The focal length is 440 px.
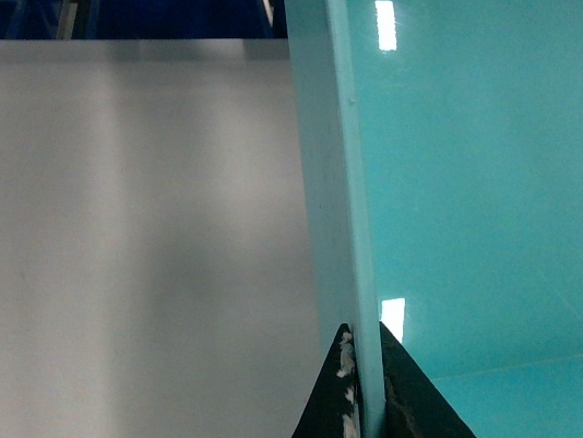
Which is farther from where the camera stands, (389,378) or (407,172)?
(407,172)

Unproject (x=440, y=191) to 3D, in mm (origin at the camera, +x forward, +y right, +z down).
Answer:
(191, 65, -12)

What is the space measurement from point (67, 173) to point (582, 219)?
1.246ft

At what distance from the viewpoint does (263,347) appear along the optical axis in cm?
32.7

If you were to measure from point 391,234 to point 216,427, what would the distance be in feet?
0.656

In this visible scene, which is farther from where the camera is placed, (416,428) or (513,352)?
(513,352)

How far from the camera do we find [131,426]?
29.4cm

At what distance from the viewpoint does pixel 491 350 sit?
18.8 cm

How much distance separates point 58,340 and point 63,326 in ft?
0.035

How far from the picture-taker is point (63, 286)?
1.109 ft

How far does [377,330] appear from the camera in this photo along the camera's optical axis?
0.077 m

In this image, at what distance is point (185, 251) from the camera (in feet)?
1.183

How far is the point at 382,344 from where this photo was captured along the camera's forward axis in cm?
8.0

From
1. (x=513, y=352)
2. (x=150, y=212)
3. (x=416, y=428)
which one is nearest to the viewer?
(x=416, y=428)

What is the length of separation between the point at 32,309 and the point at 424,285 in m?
0.285

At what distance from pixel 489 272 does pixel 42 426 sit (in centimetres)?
29.3

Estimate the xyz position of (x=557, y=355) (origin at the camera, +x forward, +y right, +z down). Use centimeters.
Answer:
(19.1, 12.2, 6.3)

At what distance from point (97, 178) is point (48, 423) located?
0.636 ft

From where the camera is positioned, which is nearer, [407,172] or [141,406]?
[407,172]

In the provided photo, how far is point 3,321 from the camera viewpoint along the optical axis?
322mm

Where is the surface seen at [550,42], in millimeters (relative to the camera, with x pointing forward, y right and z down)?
(204, 123, -84)

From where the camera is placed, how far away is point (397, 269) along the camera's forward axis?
185 millimetres

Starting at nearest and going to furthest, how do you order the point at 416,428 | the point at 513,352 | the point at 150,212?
the point at 416,428 → the point at 513,352 → the point at 150,212
